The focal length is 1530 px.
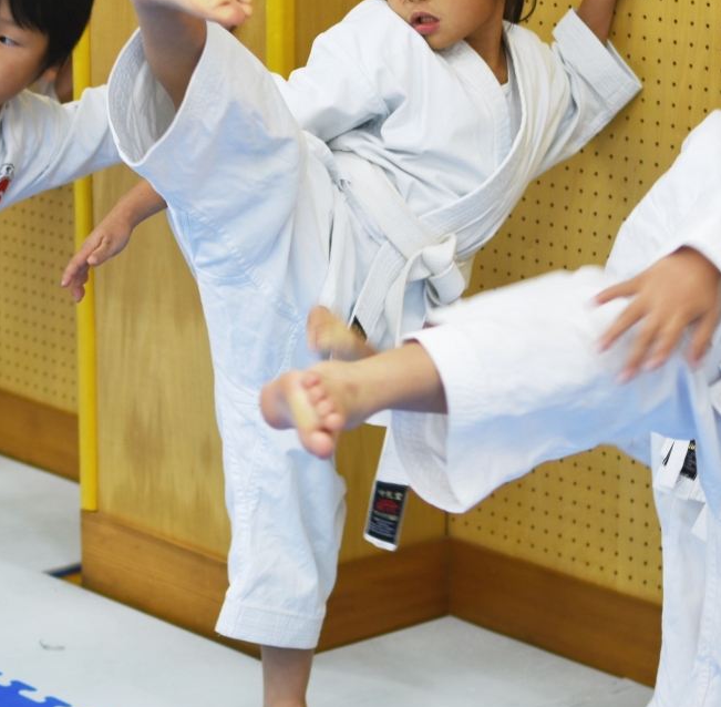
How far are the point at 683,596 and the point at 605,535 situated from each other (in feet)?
2.42

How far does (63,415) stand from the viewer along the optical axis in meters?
3.86

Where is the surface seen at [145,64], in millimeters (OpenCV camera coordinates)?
(-272, -366, 1930)

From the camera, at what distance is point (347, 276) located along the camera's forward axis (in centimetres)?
231

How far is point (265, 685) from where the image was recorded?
2.46 metres

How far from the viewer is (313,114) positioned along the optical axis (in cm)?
237

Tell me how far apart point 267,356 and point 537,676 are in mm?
855

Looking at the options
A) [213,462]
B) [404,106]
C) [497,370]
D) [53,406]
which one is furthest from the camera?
[53,406]

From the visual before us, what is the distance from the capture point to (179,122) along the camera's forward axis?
1932 millimetres

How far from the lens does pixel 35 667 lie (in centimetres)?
271

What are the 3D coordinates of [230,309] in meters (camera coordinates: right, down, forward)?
(-0.20, -0.07, 2.32)

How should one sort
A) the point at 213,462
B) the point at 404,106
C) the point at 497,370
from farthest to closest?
the point at 213,462, the point at 404,106, the point at 497,370

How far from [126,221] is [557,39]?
31.9 inches

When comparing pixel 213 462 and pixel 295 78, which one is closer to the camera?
pixel 295 78

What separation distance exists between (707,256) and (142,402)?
5.35 ft

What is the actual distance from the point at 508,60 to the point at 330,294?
1.82ft

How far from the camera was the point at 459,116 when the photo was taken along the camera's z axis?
242 centimetres

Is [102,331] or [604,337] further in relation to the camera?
[102,331]

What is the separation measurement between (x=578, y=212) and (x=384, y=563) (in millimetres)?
763

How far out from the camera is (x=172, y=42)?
1885 millimetres

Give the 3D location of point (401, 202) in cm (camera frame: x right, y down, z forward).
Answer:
(6, -24, 237)

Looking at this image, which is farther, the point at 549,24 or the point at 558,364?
the point at 549,24

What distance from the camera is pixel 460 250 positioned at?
250cm
